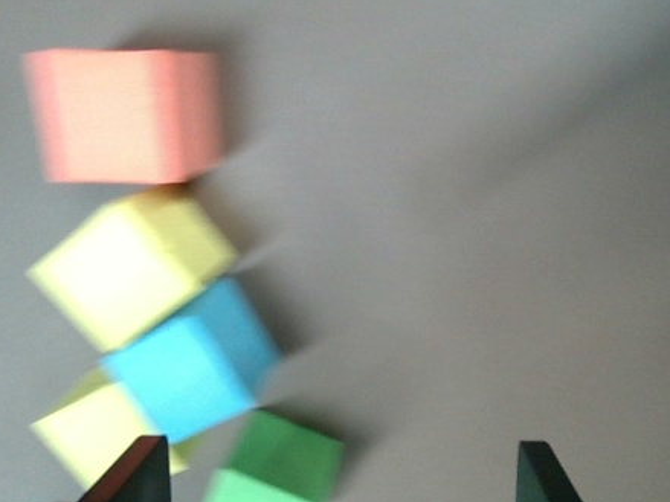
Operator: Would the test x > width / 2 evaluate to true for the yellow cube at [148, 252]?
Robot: no
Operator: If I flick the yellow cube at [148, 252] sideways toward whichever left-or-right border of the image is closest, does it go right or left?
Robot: left
